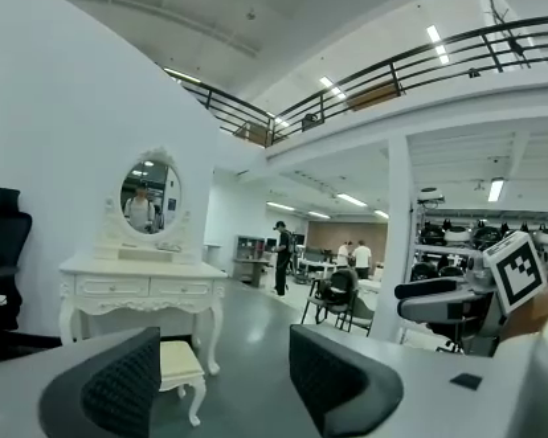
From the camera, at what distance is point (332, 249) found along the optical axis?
6.522m

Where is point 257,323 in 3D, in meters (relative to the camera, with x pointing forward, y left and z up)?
(2.266, 0.163, -1.281)

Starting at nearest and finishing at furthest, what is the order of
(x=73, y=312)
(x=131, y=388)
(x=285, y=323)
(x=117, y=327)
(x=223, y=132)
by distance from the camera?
(x=131, y=388)
(x=73, y=312)
(x=117, y=327)
(x=285, y=323)
(x=223, y=132)

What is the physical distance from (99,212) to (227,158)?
2.847m

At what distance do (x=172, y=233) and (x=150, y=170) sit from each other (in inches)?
20.00

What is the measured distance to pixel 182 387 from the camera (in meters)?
0.847

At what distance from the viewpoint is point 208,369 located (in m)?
1.162

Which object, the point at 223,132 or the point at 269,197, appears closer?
the point at 223,132

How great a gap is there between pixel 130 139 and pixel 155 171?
11.75 inches

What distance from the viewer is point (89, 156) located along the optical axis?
3.110 feet

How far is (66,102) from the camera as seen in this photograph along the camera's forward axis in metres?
0.805

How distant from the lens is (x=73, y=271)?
24.84 inches

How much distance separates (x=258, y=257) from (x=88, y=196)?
14.629 ft

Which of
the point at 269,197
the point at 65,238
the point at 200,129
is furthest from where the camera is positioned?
the point at 269,197

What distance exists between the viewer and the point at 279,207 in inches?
234.87

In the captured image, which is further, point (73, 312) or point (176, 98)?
point (176, 98)

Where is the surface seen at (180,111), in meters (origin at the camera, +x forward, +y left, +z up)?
(1.395, 0.712, 0.889)

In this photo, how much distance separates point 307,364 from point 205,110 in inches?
74.50

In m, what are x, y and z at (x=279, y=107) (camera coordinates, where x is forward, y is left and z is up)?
(5.461, -0.268, 3.184)

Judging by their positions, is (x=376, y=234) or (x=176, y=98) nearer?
(x=176, y=98)

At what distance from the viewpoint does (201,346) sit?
1.458 metres

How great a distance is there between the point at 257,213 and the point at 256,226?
0.355 metres

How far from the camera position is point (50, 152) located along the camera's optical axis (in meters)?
0.768
